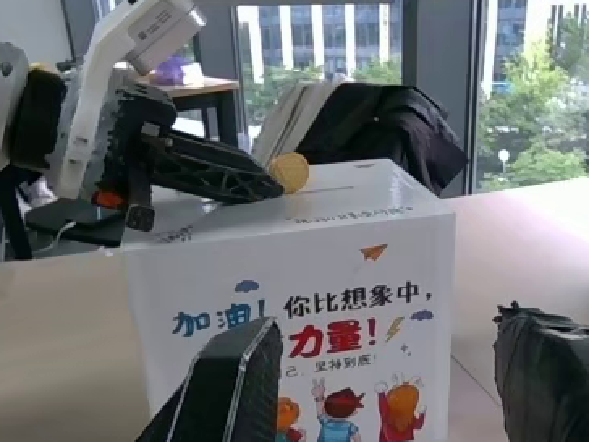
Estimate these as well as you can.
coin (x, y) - 288,174
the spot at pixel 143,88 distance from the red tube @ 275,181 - Not visible.
